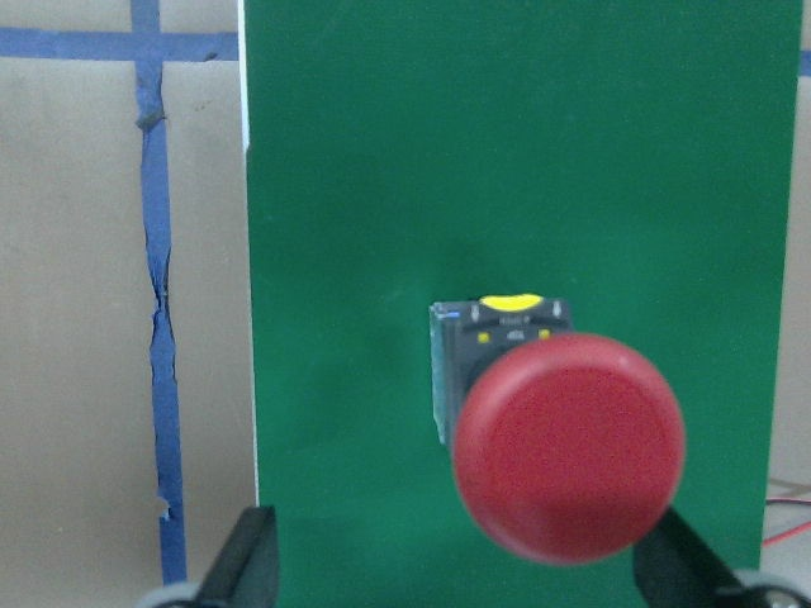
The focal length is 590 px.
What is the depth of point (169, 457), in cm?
23.6
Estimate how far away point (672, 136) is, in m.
0.160
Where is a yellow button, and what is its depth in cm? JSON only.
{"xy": [499, 303], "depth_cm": 14.4}
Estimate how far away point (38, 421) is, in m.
0.231
